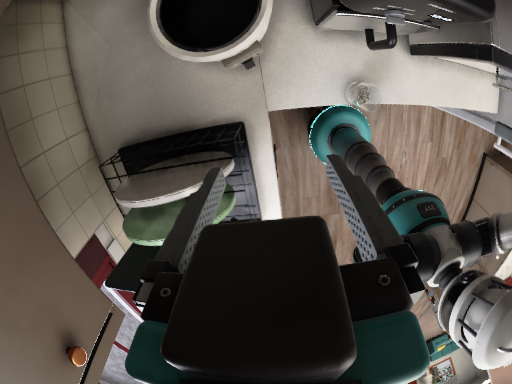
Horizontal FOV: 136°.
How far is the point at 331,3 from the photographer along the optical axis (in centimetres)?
25.8

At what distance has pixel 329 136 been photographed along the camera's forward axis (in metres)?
1.058

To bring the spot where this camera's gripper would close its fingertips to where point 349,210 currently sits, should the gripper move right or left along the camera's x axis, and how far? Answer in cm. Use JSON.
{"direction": "right", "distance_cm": 3.5}

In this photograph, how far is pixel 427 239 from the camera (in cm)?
33.8

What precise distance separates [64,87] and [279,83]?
27.56 inches

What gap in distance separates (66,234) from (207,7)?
74.6cm

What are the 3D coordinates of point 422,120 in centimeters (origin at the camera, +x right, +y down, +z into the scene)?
(132.5, -56.9, 129.6)

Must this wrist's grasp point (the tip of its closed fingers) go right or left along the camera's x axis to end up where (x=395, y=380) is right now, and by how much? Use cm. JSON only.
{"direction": "right", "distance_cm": 1.6}

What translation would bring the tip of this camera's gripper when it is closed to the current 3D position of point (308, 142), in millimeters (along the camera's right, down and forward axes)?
(363, -339, 1329)

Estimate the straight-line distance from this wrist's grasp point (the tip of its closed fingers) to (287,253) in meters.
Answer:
0.130

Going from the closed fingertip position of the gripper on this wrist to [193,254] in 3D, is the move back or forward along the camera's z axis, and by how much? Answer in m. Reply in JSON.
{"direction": "back", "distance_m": 0.122}

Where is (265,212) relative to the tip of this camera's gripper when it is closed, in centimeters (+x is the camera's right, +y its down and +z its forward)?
(1.7, 8.6, 55.7)

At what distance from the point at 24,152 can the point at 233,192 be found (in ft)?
2.013

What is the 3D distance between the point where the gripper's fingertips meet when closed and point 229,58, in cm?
34.7

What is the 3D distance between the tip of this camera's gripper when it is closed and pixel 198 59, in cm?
32.8

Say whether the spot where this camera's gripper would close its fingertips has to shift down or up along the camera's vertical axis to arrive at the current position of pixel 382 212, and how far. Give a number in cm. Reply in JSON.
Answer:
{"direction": "down", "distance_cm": 2.7}

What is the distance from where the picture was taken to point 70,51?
432mm

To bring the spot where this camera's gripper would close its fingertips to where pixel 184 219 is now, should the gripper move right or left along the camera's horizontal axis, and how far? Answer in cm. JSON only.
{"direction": "left", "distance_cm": 5.3}

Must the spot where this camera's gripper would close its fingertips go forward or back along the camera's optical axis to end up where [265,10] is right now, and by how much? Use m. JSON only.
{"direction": "forward", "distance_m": 0.127}

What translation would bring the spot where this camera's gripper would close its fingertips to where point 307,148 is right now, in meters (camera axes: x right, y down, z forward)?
(0.360, -0.299, 1.354)
